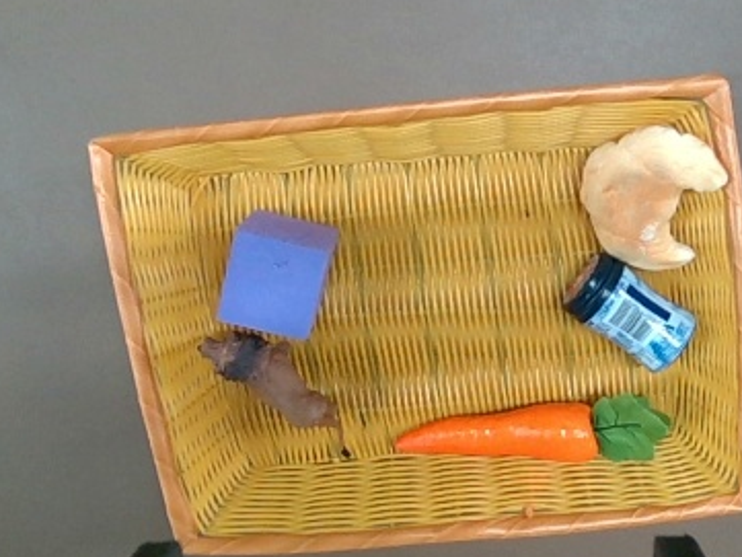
For the sentence 'the purple cube near (280, 255) is ___ than the yellow basket near (451, 200)', which word would give a wrong statement, smaller or bigger?
bigger

Which would be less likely to stick out past the edges of a small coaster if placed on it, the purple cube near (280, 255) or the yellow basket near (451, 200)?
the purple cube

